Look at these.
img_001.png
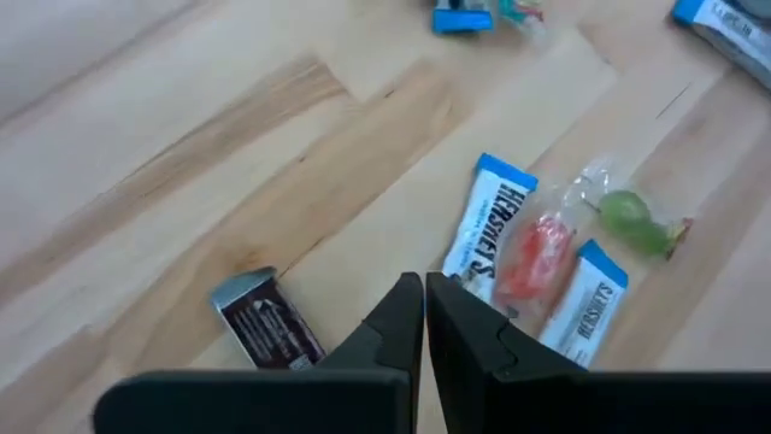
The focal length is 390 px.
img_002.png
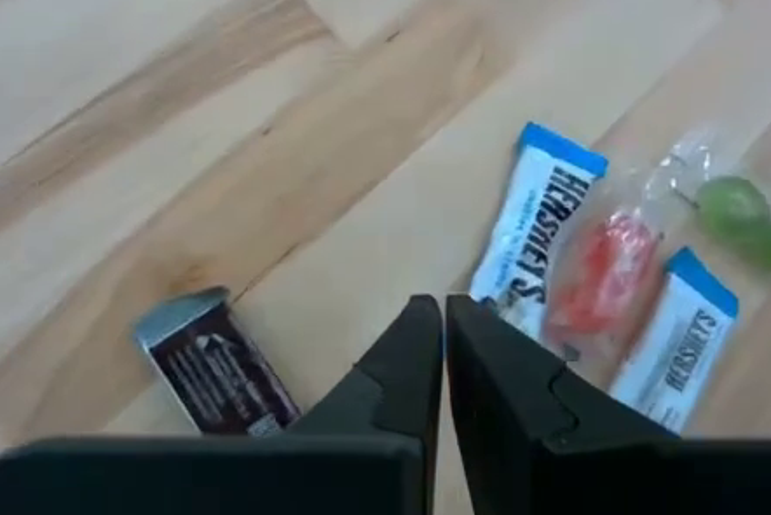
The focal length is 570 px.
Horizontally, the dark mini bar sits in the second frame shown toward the left.
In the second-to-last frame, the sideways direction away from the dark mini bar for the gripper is right.
